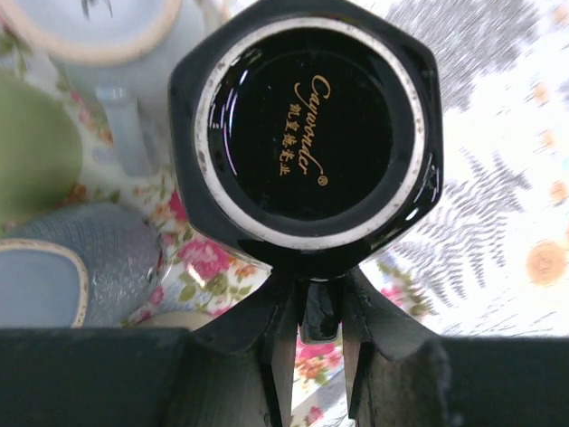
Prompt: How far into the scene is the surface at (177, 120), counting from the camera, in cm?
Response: Estimated at 8.5 centimeters.

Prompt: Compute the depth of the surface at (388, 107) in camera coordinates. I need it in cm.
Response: It's roughly 7.9 centimeters from the lens.

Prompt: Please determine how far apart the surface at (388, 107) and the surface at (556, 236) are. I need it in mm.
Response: About 285 millimeters apart.

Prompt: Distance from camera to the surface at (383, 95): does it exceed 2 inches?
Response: yes

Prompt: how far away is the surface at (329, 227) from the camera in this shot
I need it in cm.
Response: The depth is 8.3 centimeters.

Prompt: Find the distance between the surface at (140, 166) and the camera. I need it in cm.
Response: It's roughly 20.5 centimeters from the lens.

